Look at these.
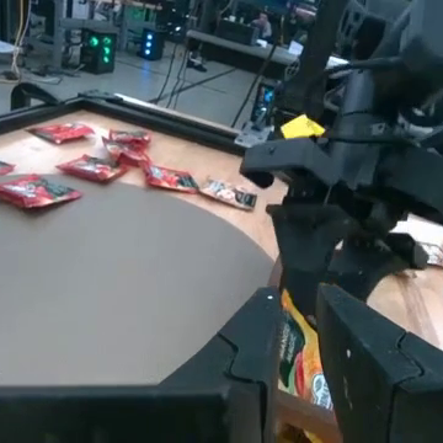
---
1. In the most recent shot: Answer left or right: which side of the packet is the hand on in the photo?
right
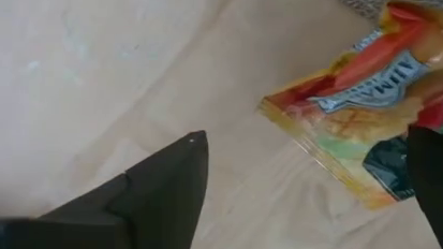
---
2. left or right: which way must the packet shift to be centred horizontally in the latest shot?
left
